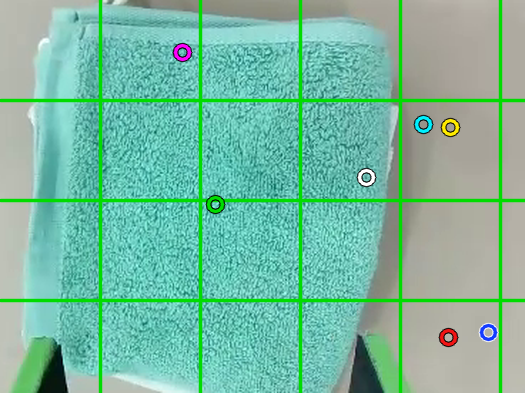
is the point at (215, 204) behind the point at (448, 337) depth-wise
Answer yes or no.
no
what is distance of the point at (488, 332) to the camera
25.8 cm
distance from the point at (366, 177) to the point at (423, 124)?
5.5 cm
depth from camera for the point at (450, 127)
24.0 cm
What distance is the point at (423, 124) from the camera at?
24.3 cm
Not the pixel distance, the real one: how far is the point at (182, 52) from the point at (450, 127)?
13.1 cm
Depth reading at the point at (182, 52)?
21.5 cm
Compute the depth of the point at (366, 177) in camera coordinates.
21.0 cm
